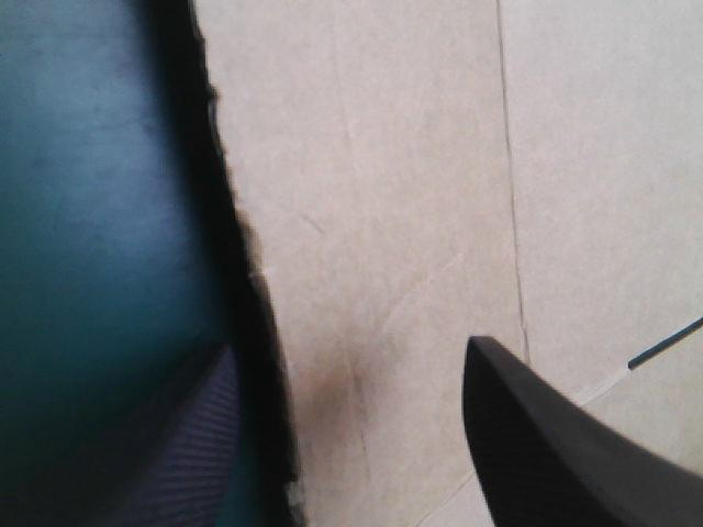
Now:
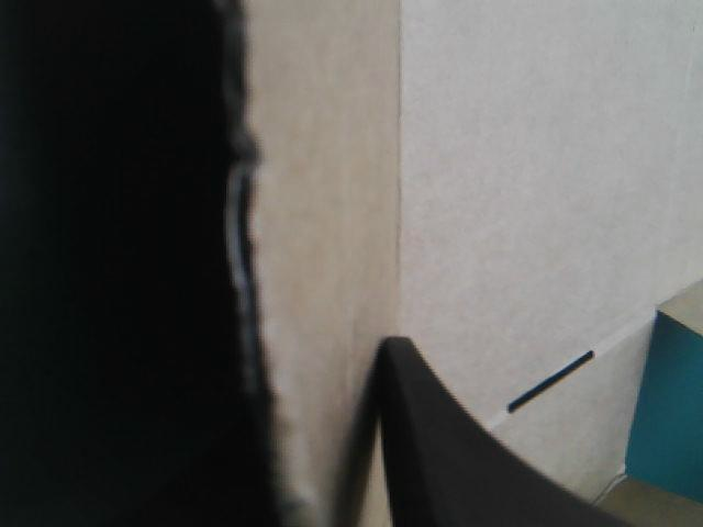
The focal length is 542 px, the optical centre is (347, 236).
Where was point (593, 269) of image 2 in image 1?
[699, 237]
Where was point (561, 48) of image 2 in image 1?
[644, 31]
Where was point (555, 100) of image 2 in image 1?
[643, 77]
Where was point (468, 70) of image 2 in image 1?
[561, 54]
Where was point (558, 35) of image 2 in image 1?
[640, 19]
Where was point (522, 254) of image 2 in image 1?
[626, 219]
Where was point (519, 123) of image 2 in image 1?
[611, 98]
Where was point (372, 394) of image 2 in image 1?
moved
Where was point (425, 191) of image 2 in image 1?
[531, 160]
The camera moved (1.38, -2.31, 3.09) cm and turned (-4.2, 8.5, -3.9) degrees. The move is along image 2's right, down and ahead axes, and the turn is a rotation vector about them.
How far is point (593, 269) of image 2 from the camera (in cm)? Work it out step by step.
In image 1: (699, 237)
Lens distortion: small
Corrected for the turn = (699, 237) rotated by (4.2, -8.5, 3.9) degrees = (595, 218)
Shift in y = 218 - 269 = -51 px
Pixels from centre = 218 - 236 = -18 px
Depth = (focal length · move down - pixels from centre · move ahead) / shift = (542 · (-2.31) - (-18) · 3.09) / (-51) = (-1252.02 - (-55.62)) / (-51) = -1196.4 / (-51) = 23.5 cm
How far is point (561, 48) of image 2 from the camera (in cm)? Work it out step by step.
In image 1: (644, 31)
Lens distortion: small
Corrected for the turn = (644, 31) rotated by (4.2, -8.5, 3.9) degrees = (567, 18)
Shift in y = 18 - 48 = -30 px
Pixels from centre = 18 - 236 = -218 px
Depth = (focal length · move down - pixels from centre · move ahead) / shift = (542 · (-2.31) - (-218) · 3.09) / (-30) = (-1252.02 - (-673.62)) / (-30) = -578.4 / (-30) = 19.3 cm
